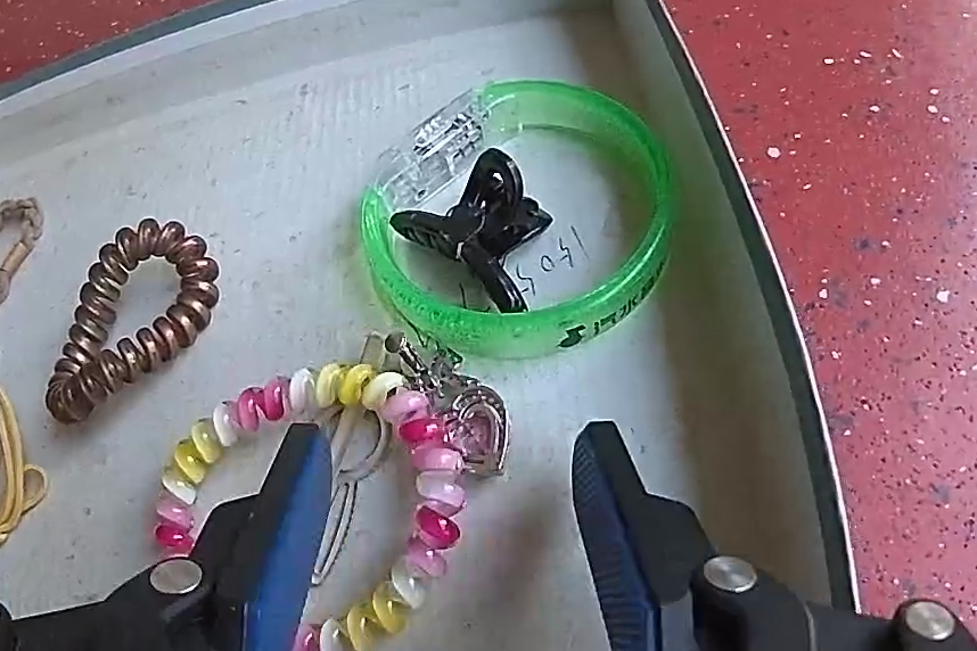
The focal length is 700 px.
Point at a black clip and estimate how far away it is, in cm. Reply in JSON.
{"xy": [495, 216], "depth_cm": 15.3}
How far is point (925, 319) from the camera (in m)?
0.137
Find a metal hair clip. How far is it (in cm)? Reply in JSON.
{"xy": [469, 406], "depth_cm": 13.8}
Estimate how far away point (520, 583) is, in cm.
12.7
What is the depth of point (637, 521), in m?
0.088
